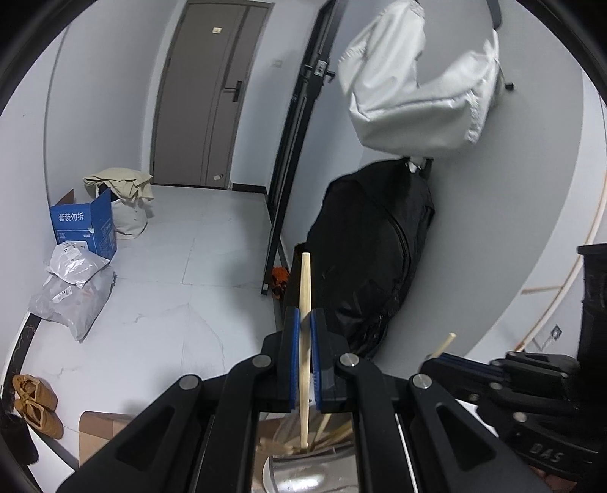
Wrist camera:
the spot at column 384, row 168 depth (from camera) (inches): 14.7
the spot at column 159, row 267 depth (from camera) (inches): 40.9
the spot at column 189, row 159 depth (from camera) (inches): 74.4
the spot at column 406, row 114 depth (from camera) (inches): 8.0
the spot at column 409, row 349 depth (from camera) (inches): 15.6
the spot at column 148, row 226 depth (from camera) (inches): 50.7
the spot at column 446, row 222 z distance from camera (inches): 13.2
